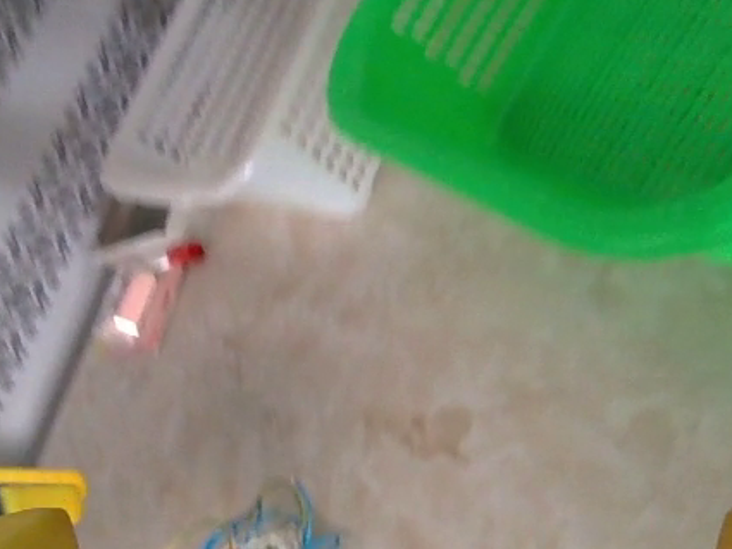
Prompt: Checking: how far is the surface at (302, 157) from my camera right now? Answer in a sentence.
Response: The image puts the surface at (302, 157) at a depth of 39.3cm.

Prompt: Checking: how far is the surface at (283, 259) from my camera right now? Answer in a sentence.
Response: The image puts the surface at (283, 259) at a depth of 50.5cm.

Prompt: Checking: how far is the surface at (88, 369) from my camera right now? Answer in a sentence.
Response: The image puts the surface at (88, 369) at a depth of 69.4cm.

